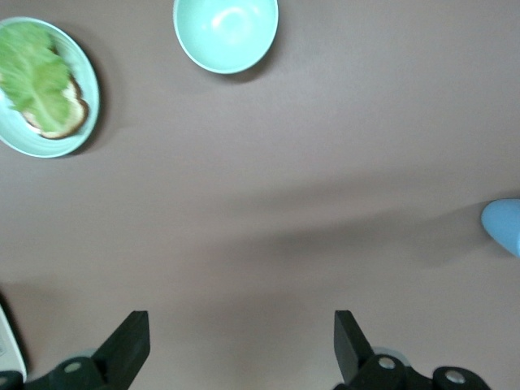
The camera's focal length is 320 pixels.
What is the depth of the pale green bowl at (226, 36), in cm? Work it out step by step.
Actual span ≈ 12.7 cm
Edge pixels: (177, 36), (274, 36)
Apparent span = 274 − 177 = 97 px
Depth = focal length × actual span ÷ apparent span = 320 × 12.7 ÷ 97 = 41.9 cm
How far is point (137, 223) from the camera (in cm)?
52.8
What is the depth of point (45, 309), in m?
0.590
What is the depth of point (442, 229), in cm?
47.7
